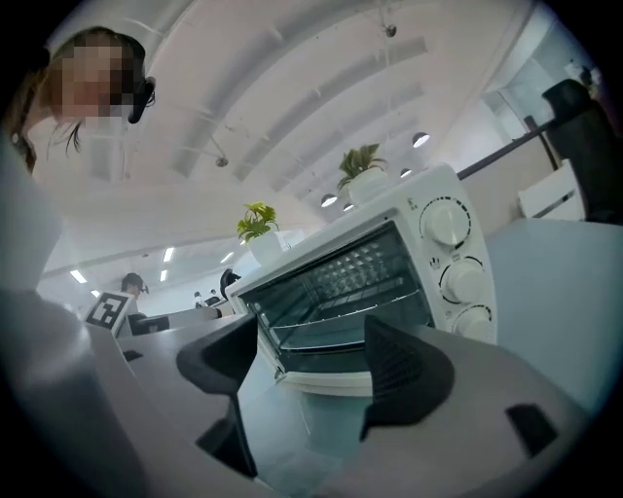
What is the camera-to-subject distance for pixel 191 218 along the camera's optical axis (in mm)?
2211

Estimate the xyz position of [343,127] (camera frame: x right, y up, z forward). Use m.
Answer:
(0.723, 2.869, 2.920)

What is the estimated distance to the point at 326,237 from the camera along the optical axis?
16.8 cm

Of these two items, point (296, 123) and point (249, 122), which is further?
point (296, 123)

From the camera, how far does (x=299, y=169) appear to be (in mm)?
3789

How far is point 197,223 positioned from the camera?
2287 millimetres

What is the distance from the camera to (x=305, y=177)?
4118 millimetres

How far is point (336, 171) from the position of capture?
423.2 centimetres

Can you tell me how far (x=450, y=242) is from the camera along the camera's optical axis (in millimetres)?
104

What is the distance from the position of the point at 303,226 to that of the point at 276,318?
4831mm

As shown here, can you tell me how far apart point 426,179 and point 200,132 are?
117.99 inches

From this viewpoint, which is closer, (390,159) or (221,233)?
(221,233)

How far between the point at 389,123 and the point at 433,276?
4.666 metres

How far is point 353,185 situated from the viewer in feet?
0.625

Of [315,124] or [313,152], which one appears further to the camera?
[313,152]

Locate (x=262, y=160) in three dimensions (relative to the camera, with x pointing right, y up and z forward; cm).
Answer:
(-119.9, 204.7, 309.0)

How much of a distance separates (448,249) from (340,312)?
0.341 meters

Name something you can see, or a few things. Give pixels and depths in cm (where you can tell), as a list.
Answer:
- dark baking tray [336, 336]: 23.7 cm
- wire rack [342, 297]
